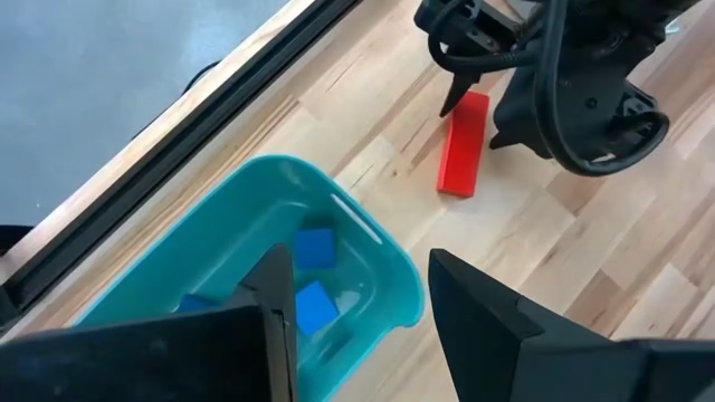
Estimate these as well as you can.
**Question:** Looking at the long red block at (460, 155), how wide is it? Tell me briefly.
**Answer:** Best guess: 3.2 centimetres.

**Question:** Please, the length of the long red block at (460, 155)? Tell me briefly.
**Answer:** Maybe 9.1 centimetres.

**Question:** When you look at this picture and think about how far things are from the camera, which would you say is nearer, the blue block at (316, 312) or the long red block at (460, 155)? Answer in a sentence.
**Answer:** The blue block is nearer the lens.

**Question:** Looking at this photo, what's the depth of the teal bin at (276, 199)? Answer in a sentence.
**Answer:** It's 29.0 centimetres away.

